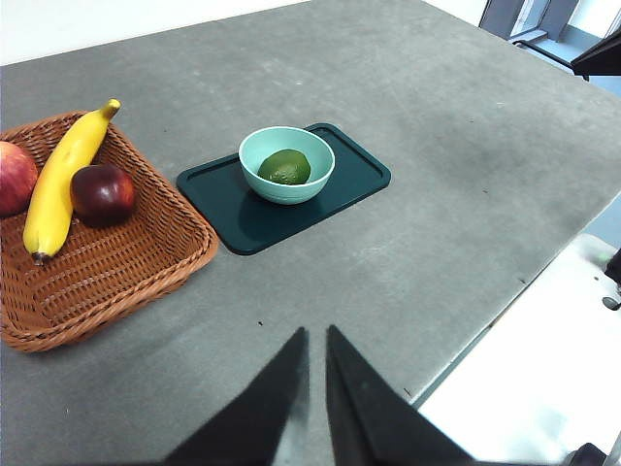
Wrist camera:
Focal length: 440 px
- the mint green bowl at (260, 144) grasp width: 0.115 meters
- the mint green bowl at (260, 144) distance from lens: 0.574 meters
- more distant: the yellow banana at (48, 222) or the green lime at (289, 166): The green lime
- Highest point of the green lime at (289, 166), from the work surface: 0.045 meters
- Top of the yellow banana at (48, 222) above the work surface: 0.087 meters
